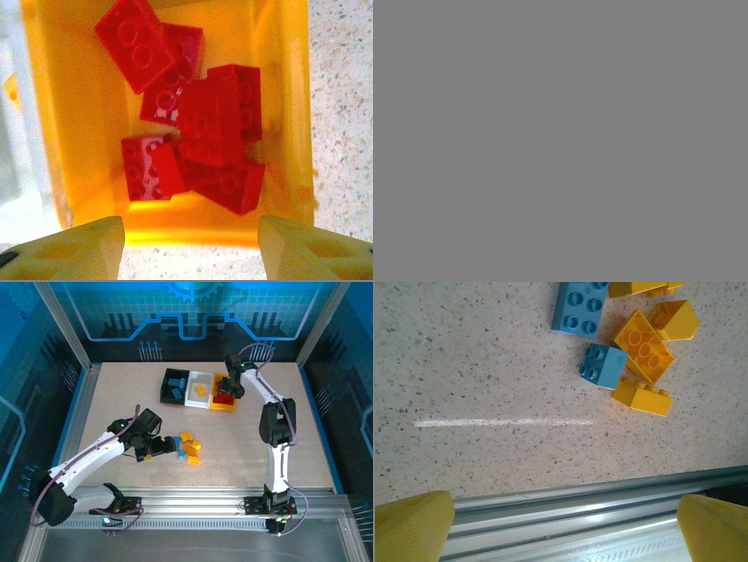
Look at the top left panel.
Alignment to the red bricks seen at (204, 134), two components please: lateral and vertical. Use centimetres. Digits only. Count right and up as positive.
[0.8, 2.0]
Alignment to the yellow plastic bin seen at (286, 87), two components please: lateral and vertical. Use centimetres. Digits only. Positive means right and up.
[4.1, 5.0]
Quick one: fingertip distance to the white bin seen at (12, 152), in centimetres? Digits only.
19.5
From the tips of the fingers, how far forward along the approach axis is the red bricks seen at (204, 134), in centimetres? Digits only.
4.9
